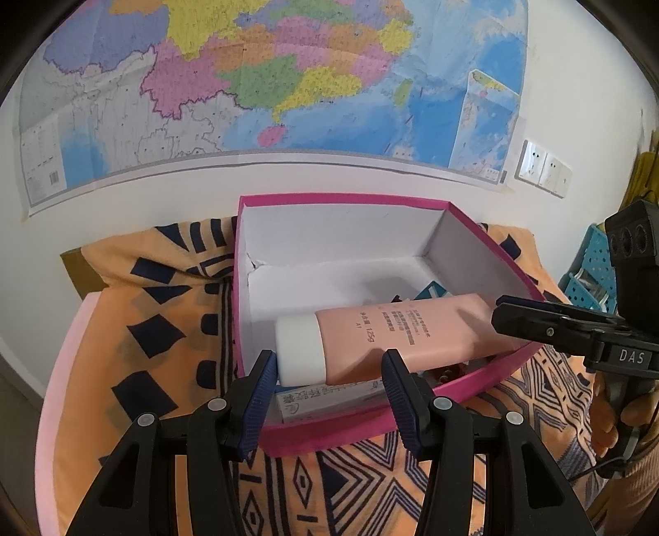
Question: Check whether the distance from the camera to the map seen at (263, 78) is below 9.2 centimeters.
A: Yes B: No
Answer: B

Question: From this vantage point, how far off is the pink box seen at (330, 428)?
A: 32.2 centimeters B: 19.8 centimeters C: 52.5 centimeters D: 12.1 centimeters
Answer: D

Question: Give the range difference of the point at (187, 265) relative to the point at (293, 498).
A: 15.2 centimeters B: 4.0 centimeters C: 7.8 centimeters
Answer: A

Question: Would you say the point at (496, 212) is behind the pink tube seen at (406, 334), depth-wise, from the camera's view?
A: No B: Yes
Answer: B

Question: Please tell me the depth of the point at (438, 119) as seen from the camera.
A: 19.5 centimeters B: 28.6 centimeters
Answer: B

